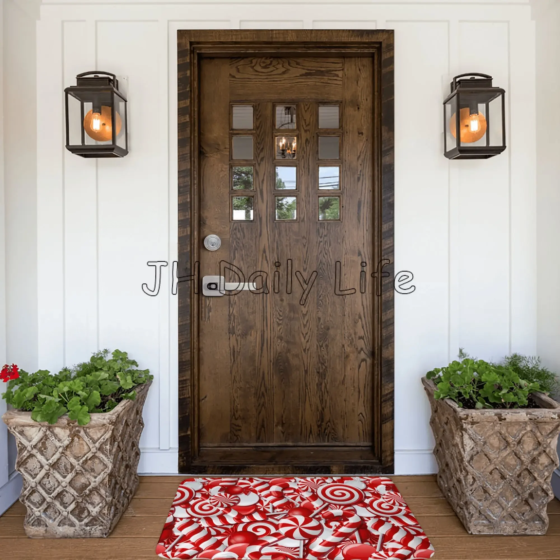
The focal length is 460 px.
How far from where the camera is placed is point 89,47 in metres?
2.16

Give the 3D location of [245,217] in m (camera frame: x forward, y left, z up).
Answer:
(2.31, 0.17, 0.32)

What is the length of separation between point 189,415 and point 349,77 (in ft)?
6.04

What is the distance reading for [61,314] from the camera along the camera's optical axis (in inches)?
86.5

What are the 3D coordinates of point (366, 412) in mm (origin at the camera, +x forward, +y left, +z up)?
(2332, -442, -677)

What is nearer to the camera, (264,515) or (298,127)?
(264,515)

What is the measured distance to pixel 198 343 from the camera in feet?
7.55

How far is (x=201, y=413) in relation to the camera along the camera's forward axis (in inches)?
91.8

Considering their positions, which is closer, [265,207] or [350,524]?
[350,524]

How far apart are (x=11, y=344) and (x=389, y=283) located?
5.72 ft

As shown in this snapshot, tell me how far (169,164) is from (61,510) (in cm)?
151

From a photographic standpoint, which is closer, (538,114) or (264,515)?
(264,515)

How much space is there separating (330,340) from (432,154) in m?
1.03

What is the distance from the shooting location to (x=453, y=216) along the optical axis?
7.20 ft

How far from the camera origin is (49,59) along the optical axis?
216 cm

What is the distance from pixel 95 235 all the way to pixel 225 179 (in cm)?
69

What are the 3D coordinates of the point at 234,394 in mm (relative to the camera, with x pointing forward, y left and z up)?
(2334, 231, -585)

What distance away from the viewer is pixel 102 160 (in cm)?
219

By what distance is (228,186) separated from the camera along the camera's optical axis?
2303 mm

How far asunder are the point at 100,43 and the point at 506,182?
2.05 metres

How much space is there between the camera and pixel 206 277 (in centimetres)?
231
